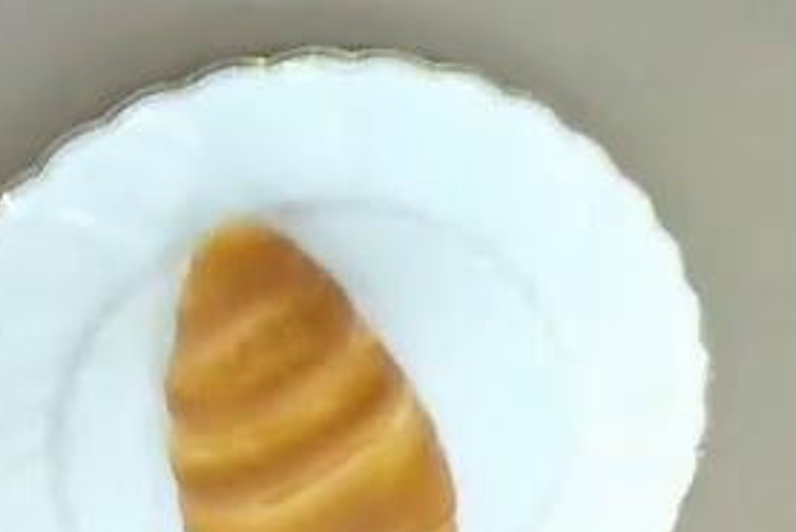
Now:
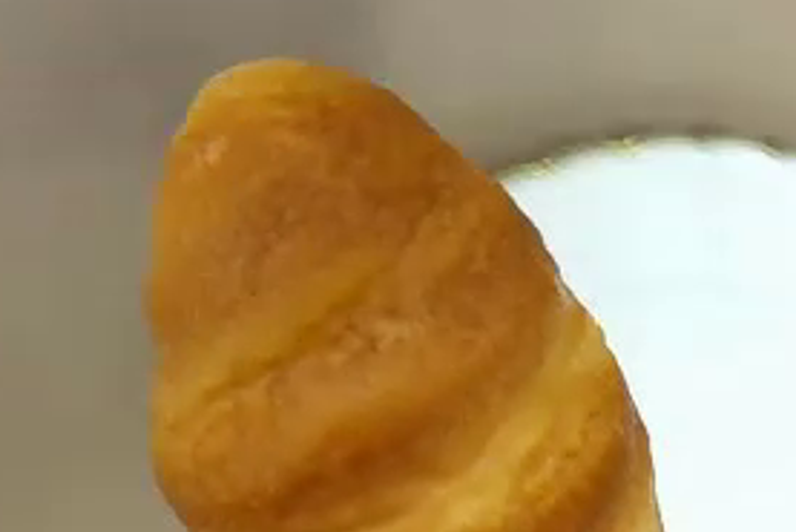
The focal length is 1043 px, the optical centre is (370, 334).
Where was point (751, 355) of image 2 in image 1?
[405, 258]
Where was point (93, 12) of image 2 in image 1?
out of view
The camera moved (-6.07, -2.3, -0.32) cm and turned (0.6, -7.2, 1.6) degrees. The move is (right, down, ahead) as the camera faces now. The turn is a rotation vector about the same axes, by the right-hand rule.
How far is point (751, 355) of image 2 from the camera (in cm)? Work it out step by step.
Same point in image 1: (405, 258)
Lens distortion: too large to triangulate
Estimated depth ≈ 26.9 cm
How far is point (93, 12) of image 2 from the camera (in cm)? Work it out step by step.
Same point in image 1: out of view, so can't triangulate
Estimated depth ≈ 22.5 cm
